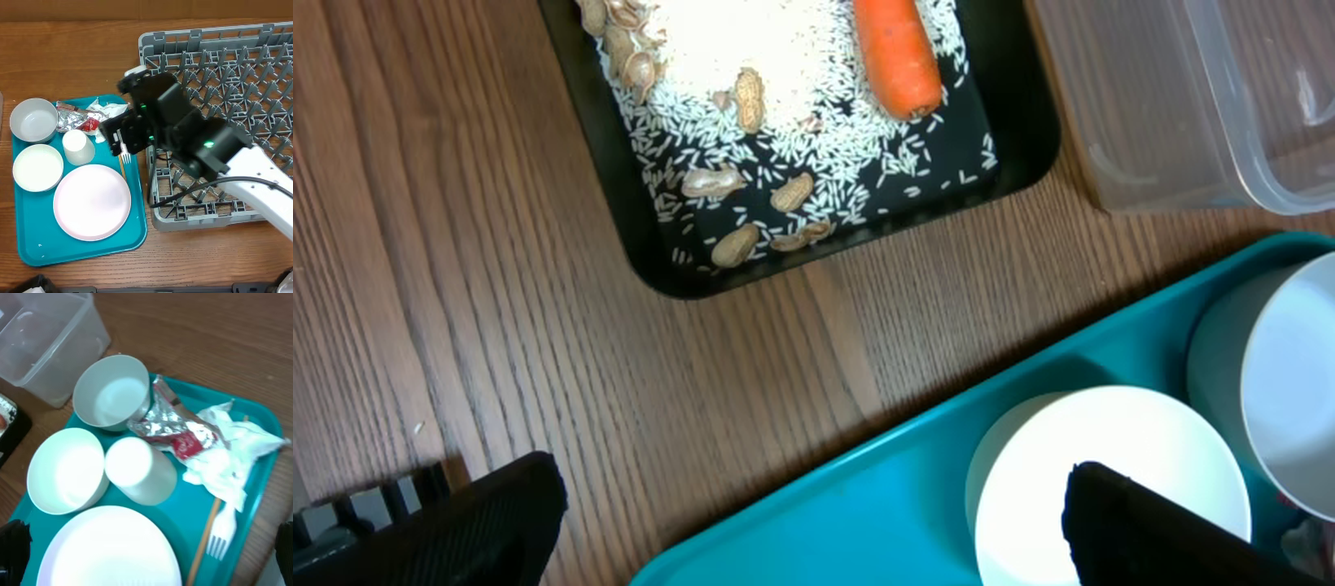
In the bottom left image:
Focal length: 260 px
Input: Tool tip moves 47cm along its heading. Still short of the foil wrapper at (174, 426) afterwards?
Output: no
Input: Does the end effector have to travel left to line up with the fork at (220, 529)?
Output: no
Input: how much distance between gripper fingers and the crumpled napkin at (232, 452)
Output: 23.8cm
Input: Should you shift left or right to be lined up with the foil wrapper at (174, 426)?
Output: right
